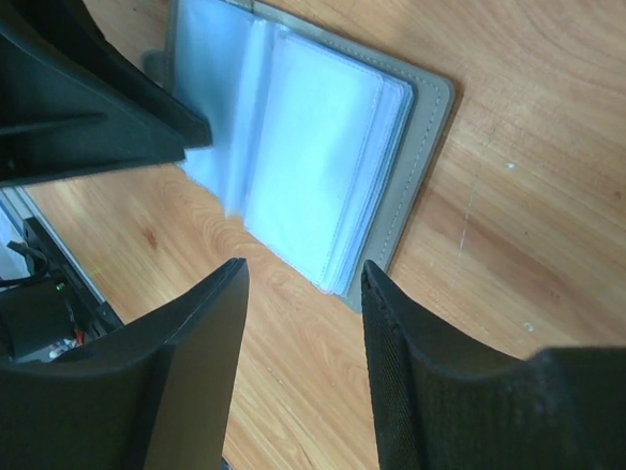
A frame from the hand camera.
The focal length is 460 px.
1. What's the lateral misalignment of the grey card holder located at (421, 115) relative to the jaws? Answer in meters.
0.041 m to the right.
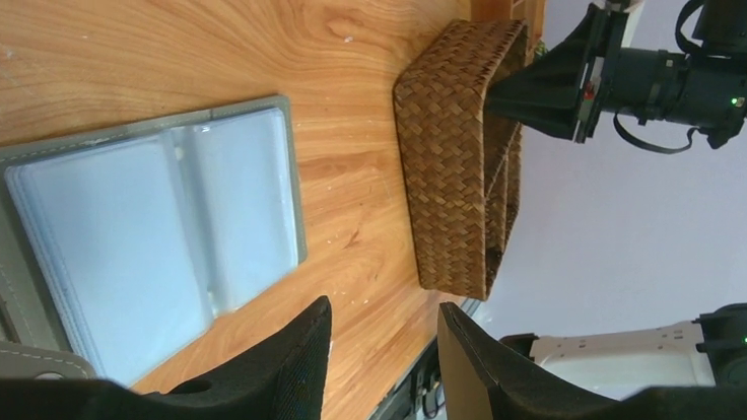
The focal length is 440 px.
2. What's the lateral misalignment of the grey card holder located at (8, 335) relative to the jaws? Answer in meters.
0.126 m to the left.
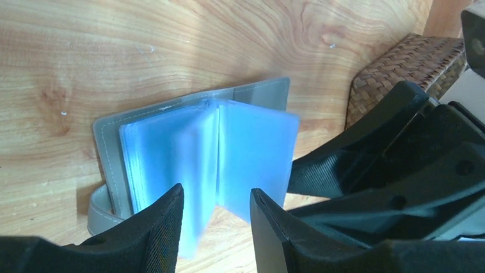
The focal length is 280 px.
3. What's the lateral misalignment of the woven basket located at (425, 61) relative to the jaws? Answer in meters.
0.254 m to the right.
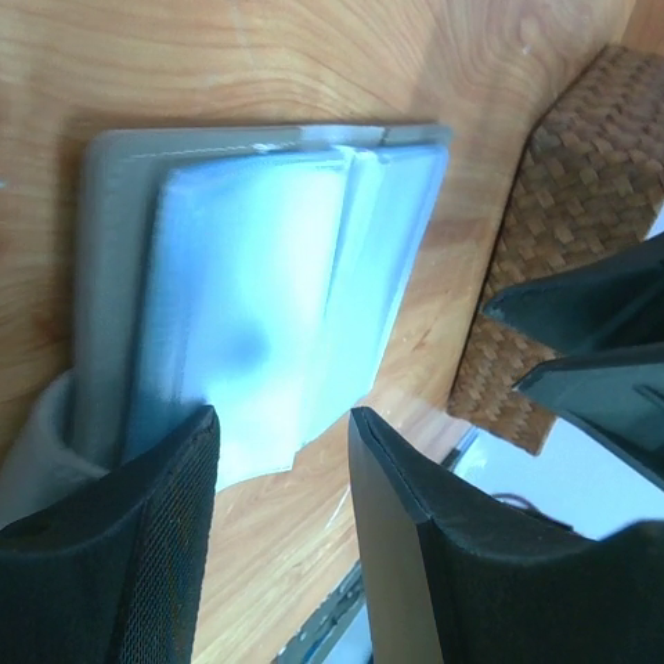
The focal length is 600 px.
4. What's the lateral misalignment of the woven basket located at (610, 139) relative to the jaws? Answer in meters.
0.179 m to the right.
